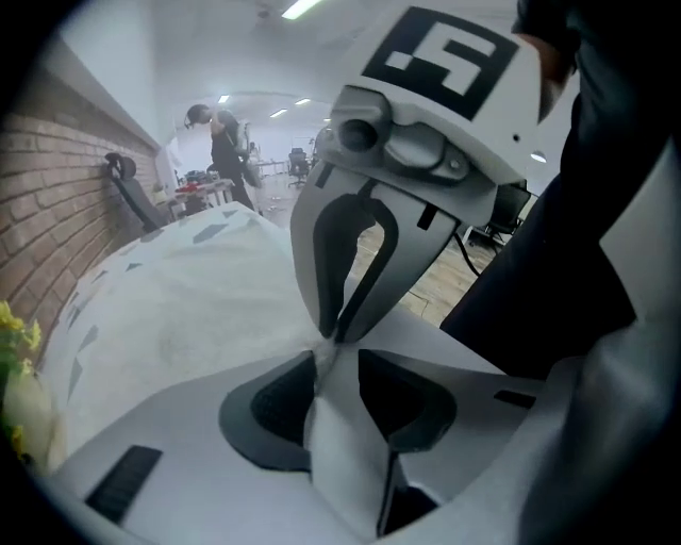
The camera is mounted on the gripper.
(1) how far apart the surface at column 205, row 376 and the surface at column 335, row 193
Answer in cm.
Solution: approx 16.3 cm
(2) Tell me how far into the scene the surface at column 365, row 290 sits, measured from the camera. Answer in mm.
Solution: About 106 mm.
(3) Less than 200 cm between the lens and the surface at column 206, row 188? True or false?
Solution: True
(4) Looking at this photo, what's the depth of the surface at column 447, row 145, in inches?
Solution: Looks like 2.6 in.
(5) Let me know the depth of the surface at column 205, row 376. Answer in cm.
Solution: About 8.6 cm from the camera.
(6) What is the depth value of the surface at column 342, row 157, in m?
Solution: About 0.094 m from the camera.
